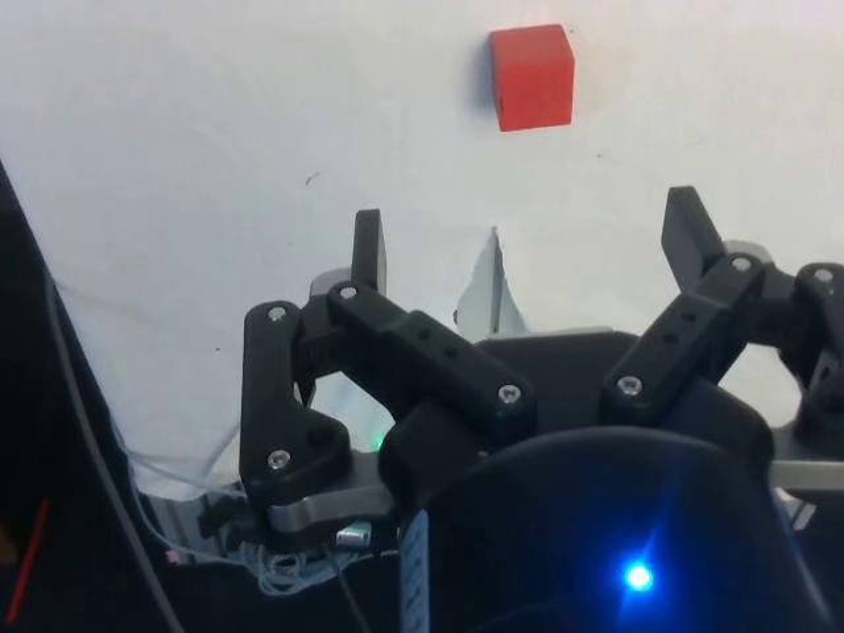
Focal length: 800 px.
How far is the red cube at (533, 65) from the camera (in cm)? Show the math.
Actual size ≈ 6.6 cm
Edge pixels: (529, 28), (540, 126)
Size in the image = √((540 − 529)² + (126 − 28)²) = 99 px
Distance = focal length × actual size / size in the image = 800 × 6.6 / 99 = 53.3 cm
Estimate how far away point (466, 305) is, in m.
0.728
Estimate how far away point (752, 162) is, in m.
0.640
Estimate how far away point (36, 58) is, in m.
0.554
